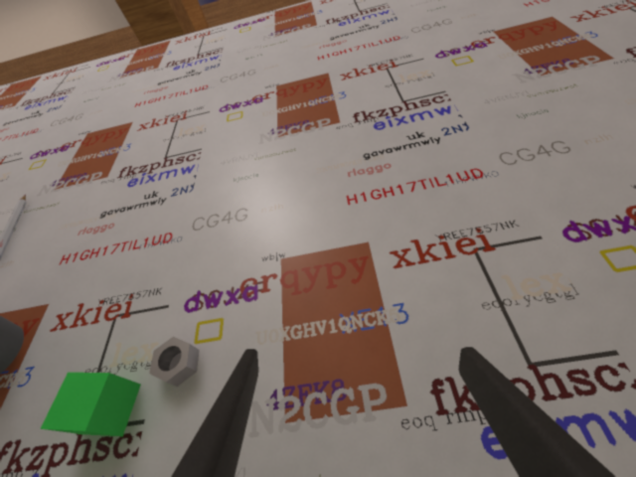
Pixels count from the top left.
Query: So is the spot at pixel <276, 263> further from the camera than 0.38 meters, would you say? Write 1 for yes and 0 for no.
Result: 0
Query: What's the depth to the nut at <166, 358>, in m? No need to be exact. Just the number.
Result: 0.22
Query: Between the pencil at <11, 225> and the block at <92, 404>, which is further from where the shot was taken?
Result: pencil
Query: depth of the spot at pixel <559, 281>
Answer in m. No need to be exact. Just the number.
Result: 0.20
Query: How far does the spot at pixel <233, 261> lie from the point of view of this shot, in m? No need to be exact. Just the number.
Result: 0.26
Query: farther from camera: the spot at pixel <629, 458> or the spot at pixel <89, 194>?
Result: spot at pixel <89, 194>
